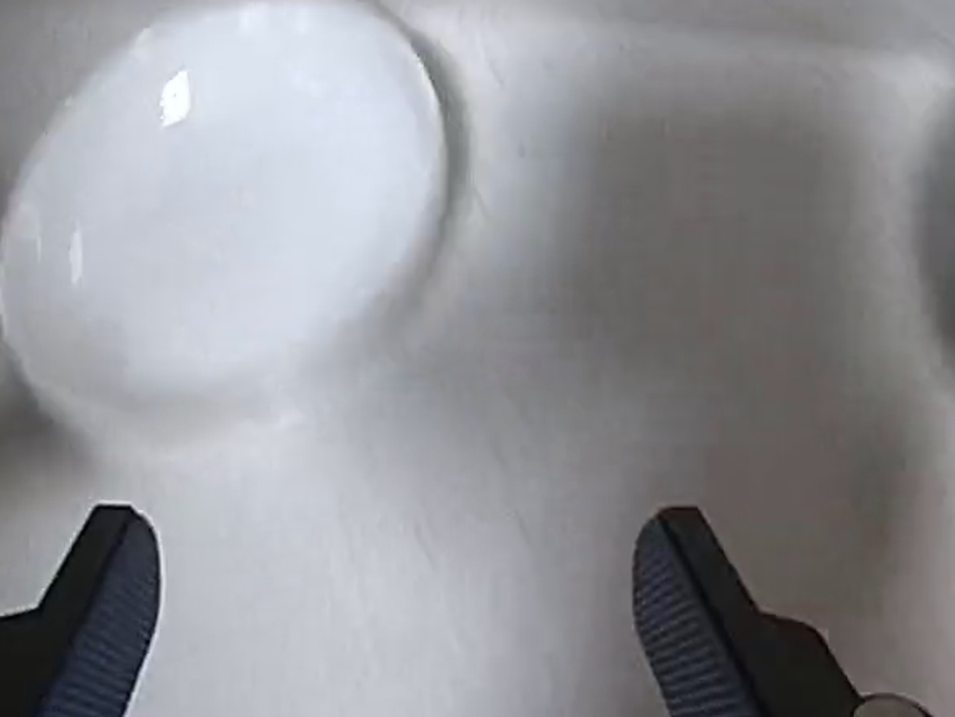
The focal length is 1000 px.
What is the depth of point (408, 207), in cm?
27.9
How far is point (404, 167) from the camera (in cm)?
28.6
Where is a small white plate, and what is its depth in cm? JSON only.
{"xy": [224, 227], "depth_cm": 30.0}
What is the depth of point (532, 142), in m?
0.274
